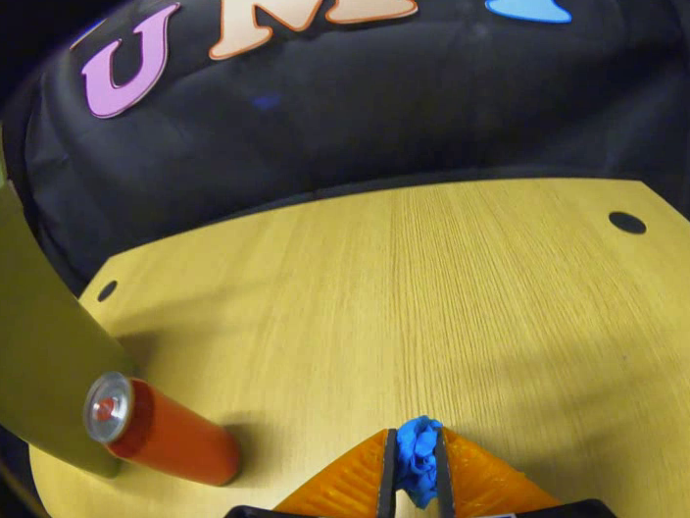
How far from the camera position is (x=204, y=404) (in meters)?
0.202

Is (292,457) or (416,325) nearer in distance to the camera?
(292,457)

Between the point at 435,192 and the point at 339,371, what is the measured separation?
259mm

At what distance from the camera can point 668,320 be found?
0.148 meters

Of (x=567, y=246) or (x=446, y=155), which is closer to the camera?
(x=567, y=246)

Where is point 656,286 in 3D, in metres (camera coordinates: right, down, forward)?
(0.253, 0.009, 0.175)

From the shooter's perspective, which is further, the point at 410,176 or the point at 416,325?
the point at 410,176

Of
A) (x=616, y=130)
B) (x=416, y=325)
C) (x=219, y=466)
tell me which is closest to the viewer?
(x=219, y=466)

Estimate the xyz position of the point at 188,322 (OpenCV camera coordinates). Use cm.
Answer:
(-15.4, 5.9, 28.2)

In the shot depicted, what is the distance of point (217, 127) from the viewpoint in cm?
49.0

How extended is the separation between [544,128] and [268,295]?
498 mm

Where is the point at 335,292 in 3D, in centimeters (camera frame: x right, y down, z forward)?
(-0.7, 3.0, 25.8)

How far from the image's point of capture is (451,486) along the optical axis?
0.247 feet

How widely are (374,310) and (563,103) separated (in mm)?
494

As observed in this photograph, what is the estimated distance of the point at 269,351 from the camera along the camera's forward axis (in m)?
0.227

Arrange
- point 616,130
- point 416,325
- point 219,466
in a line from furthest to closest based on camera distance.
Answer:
point 616,130 > point 416,325 > point 219,466

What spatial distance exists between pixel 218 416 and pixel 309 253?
0.186 meters

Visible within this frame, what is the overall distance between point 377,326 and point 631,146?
2.017 ft

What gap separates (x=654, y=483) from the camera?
6.8cm

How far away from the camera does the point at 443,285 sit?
0.235 meters

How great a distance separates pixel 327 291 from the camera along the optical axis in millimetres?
262

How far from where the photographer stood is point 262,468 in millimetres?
152

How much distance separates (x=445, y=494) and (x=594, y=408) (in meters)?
0.125
